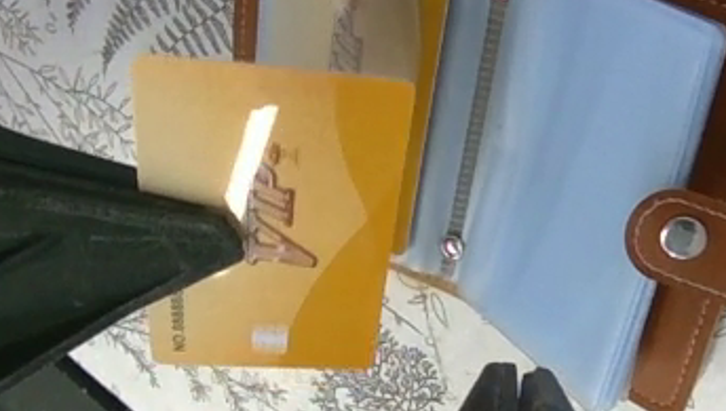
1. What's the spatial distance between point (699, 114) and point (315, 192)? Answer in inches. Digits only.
3.3
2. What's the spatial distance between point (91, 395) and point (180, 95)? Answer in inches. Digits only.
9.2
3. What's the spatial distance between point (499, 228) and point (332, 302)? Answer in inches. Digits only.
1.9
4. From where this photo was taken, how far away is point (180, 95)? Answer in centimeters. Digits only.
19.0
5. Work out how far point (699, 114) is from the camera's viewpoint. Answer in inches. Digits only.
6.9
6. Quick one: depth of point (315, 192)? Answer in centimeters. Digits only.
20.3
